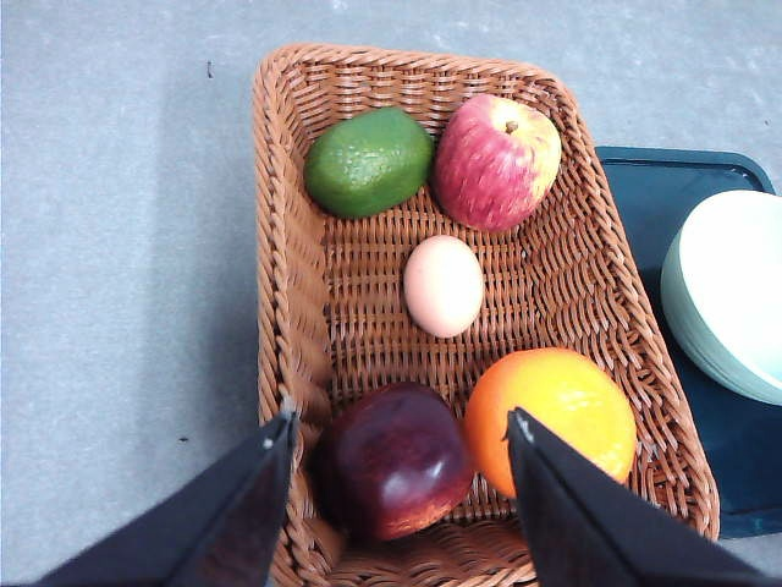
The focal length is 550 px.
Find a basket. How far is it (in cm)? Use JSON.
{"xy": [340, 336], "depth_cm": 30.3}
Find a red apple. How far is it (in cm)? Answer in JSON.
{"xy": [501, 149], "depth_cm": 29.7}
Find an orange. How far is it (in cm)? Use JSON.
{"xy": [555, 384], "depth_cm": 25.0}
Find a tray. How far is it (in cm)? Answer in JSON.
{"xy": [657, 184], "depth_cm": 42.4}
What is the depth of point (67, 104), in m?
0.350
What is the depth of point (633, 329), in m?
0.288
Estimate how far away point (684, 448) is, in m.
0.261
